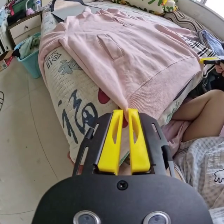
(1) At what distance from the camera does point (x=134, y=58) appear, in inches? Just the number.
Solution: 9.6
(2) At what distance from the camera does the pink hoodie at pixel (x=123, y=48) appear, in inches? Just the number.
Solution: 10.1
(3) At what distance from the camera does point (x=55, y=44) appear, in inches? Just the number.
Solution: 12.1
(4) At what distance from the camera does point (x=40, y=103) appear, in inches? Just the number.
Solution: 32.9
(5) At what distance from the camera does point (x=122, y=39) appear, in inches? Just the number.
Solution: 12.2
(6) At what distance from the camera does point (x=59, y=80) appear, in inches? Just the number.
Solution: 9.9
